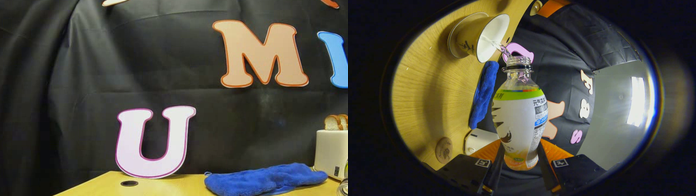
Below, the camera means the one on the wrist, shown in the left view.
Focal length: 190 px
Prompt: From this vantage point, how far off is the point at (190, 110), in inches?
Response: Approximately 26.9 in

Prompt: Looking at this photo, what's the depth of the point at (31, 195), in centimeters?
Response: Approximately 40.7 cm

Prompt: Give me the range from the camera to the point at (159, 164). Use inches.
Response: Approximately 22.8 in

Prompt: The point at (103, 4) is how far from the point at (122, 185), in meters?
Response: Approximately 0.955 m

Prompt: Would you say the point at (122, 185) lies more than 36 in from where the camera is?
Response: No

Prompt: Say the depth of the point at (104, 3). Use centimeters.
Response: Approximately 83.1 cm

